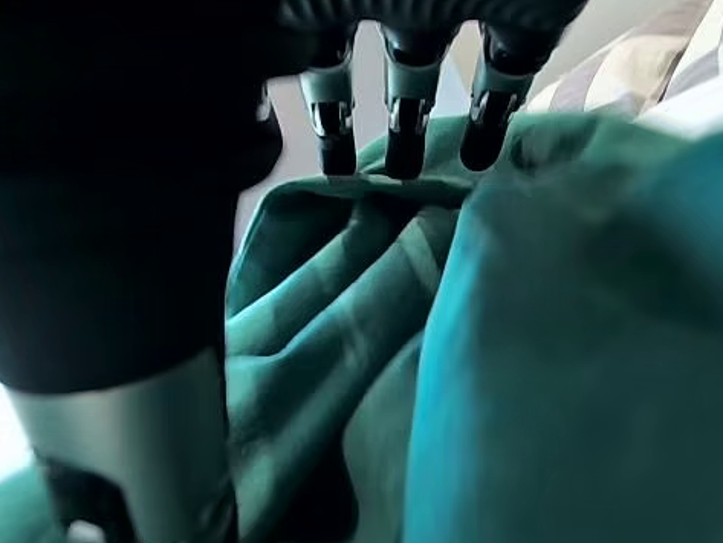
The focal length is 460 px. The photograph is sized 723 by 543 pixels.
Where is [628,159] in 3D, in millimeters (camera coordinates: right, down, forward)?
(71, -30, 122)

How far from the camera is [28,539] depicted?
93mm

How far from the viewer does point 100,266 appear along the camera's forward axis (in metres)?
0.057

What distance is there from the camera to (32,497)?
110 millimetres

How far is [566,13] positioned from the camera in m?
0.071

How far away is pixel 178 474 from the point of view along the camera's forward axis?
75mm

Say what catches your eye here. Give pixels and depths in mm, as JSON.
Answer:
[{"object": "teal cloth", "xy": [587, 363], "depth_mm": 86}]

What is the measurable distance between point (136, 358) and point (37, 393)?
0.015 metres

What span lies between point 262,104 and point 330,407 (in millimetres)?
70

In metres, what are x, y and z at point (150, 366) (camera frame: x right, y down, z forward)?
(-0.030, 0.014, 0.067)

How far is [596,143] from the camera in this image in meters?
0.146

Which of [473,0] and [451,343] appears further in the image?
[451,343]

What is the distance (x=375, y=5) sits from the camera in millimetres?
65

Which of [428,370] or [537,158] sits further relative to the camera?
[537,158]

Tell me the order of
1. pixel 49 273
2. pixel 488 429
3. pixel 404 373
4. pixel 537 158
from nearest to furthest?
pixel 49 273 → pixel 488 429 → pixel 404 373 → pixel 537 158

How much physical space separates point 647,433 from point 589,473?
0.045 feet

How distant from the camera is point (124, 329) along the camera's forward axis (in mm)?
63

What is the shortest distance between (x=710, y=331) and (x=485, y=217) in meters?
0.049
